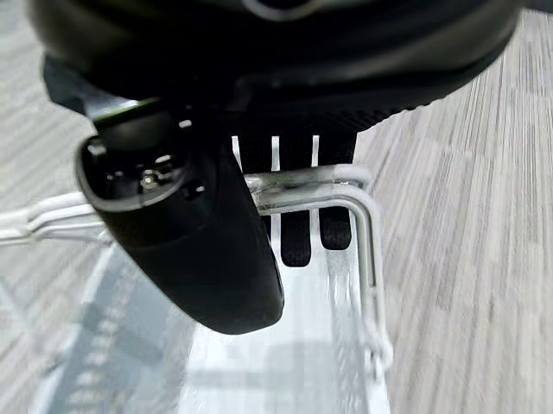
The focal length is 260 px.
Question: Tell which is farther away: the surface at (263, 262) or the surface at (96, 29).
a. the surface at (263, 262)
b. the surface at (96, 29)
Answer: a

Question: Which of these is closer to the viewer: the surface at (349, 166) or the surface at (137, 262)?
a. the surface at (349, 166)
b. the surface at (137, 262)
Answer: b

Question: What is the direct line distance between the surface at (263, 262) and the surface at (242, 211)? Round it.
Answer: 2 cm

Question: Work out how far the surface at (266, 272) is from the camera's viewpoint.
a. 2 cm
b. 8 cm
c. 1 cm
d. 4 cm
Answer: b

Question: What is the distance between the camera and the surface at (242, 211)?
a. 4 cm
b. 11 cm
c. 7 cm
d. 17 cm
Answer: c

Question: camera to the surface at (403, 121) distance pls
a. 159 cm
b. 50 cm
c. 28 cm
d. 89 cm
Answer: d

